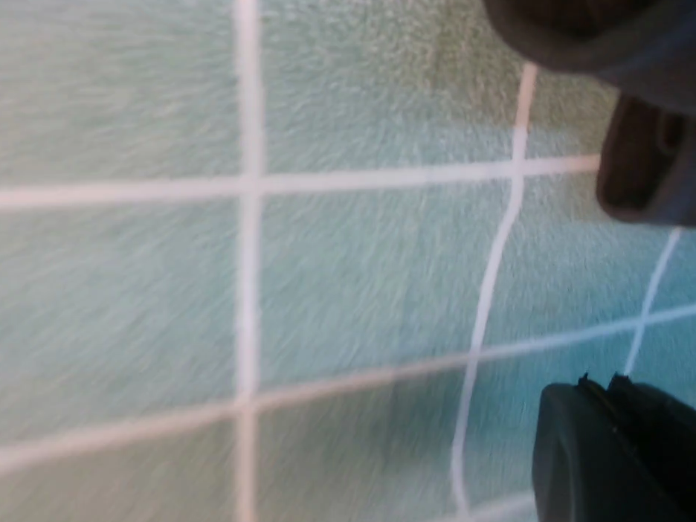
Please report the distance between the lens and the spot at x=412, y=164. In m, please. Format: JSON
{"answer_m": 0.102}
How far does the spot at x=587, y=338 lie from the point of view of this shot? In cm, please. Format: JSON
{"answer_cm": 14.2}
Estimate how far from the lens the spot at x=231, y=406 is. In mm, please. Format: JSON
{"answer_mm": 106}
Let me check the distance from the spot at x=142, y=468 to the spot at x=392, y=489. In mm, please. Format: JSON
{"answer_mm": 51}
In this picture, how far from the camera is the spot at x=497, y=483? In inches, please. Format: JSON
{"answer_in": 5.8}
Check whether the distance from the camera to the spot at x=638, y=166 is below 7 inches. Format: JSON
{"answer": true}
